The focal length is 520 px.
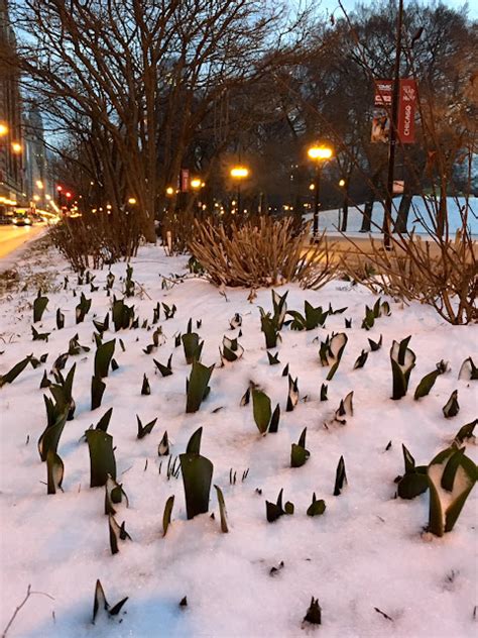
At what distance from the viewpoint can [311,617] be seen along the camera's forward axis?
1.28 meters

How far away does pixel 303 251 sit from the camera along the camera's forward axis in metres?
6.11

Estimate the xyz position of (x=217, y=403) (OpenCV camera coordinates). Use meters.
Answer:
(-0.11, 0.42, 2.62)

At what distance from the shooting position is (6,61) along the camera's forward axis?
11.2 metres

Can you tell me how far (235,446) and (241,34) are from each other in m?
11.7

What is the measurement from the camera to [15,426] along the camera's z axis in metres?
2.50

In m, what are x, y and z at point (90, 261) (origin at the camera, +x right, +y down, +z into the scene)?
(-2.91, -1.11, 10.26)

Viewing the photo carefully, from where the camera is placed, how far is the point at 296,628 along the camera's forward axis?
4.19 ft

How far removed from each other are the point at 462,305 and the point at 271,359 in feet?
4.28

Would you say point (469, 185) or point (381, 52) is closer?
point (469, 185)

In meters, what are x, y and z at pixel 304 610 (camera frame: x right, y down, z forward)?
(0.16, 0.73, 1.33)

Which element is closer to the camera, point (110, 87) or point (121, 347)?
point (121, 347)

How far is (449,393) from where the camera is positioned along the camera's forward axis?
2.45 m

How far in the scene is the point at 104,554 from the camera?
1558 mm

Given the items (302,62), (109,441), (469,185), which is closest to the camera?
(109,441)

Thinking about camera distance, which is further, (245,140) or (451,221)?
(451,221)

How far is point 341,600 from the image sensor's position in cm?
135

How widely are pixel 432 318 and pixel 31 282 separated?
21.5ft

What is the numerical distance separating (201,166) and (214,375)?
3643 centimetres

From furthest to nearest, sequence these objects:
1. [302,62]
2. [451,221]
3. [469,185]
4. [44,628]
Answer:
1. [451,221]
2. [302,62]
3. [469,185]
4. [44,628]

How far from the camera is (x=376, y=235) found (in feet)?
112

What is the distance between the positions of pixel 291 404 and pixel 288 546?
91 cm

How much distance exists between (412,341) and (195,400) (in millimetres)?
1438
